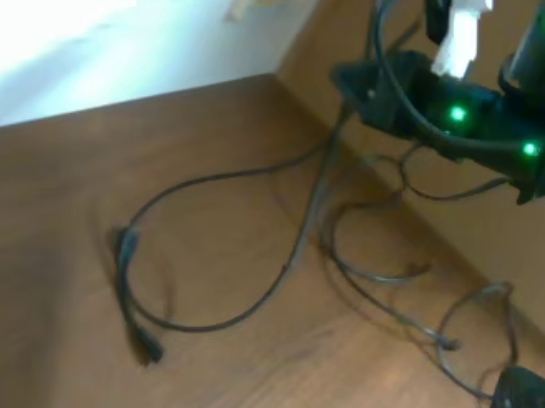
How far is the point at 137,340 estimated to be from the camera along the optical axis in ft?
1.696

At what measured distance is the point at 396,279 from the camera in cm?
79.1

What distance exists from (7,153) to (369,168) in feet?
1.994

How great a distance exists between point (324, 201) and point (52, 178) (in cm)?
40.5

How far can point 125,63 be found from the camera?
27.25 inches

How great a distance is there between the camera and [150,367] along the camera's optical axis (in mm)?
505

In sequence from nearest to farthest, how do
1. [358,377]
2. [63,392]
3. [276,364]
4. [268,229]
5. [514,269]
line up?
[63,392] < [276,364] < [358,377] < [268,229] < [514,269]

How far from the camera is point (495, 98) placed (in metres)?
0.412

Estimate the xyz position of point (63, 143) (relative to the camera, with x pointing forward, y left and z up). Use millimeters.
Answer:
(643, 254, 74)

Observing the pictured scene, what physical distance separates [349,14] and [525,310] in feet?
1.889

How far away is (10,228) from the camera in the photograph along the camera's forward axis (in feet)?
1.736

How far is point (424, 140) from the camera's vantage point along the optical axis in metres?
0.442

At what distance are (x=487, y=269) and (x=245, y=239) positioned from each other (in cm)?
45.5

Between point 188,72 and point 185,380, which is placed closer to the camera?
point 185,380

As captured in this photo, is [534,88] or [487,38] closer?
[534,88]

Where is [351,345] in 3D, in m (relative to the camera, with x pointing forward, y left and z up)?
(0.657, -0.094, -0.171)

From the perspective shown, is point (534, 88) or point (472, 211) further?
point (472, 211)

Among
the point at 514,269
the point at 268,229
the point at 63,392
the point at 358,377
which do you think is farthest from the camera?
the point at 514,269

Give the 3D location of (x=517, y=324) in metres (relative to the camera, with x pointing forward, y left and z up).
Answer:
(0.868, -0.384, -0.189)

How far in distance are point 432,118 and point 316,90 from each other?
0.602 metres

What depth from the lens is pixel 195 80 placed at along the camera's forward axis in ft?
2.782

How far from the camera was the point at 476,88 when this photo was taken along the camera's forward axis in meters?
0.422

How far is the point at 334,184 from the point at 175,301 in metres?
0.393
